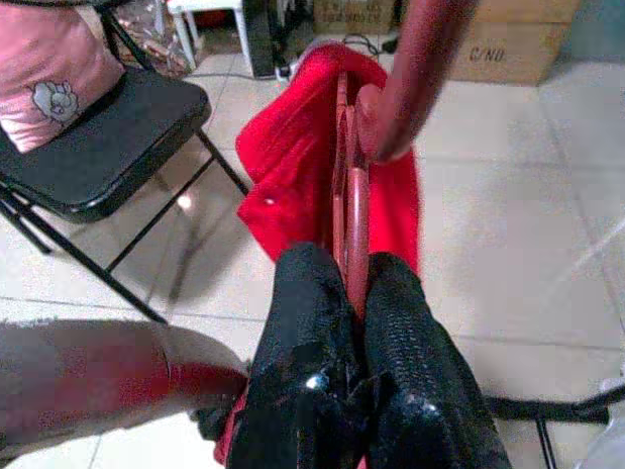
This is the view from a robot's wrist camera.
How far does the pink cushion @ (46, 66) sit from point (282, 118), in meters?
About 0.788m
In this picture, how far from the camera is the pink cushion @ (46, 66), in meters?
About 0.730m
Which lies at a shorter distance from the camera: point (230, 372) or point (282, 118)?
Point (282, 118)
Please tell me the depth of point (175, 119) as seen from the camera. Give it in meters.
About 0.805m
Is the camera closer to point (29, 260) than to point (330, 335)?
No
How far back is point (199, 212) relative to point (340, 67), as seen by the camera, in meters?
About 0.986m
